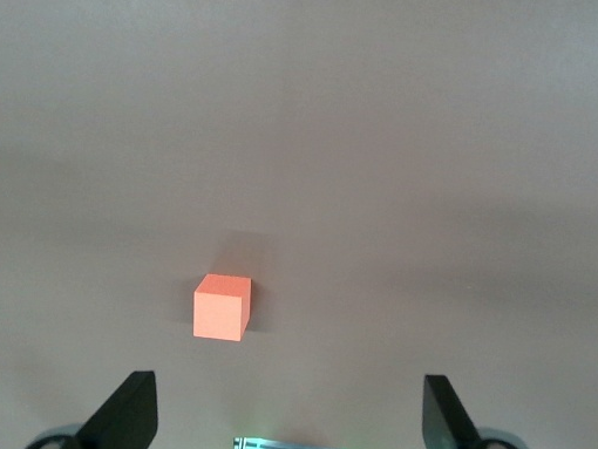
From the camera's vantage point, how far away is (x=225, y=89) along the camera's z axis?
0.547 meters

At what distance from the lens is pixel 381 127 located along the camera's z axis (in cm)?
54.4

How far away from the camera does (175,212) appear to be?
1.975 ft

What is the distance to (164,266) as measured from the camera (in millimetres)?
628

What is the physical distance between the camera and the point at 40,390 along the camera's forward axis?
28.02 inches

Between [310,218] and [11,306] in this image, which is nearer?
[310,218]

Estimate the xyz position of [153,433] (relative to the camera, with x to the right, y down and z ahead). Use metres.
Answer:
(-0.049, 0.070, 0.155)

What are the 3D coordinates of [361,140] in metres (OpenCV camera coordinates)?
(0.077, -0.103, 0.551)

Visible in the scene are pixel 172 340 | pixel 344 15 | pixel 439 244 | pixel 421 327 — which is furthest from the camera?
pixel 172 340

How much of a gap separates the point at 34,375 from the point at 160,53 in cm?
51.6

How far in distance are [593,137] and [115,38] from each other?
583 mm

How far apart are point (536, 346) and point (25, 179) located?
2.379 ft

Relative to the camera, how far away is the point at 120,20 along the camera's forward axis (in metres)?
0.533

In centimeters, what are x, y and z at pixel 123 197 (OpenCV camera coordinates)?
(-22.7, -3.5, 60.2)

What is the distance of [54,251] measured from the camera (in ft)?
2.084

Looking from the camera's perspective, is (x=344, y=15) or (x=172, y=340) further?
(x=172, y=340)

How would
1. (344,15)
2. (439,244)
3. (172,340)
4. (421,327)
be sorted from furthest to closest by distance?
(172,340) > (421,327) > (439,244) > (344,15)

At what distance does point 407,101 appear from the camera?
531 mm

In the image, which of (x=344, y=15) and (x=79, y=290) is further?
(x=79, y=290)

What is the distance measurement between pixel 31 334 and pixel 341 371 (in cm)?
45.5

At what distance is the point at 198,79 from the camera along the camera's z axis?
21.50 inches

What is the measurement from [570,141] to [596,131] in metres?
0.031

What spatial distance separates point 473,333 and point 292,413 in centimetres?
29.2
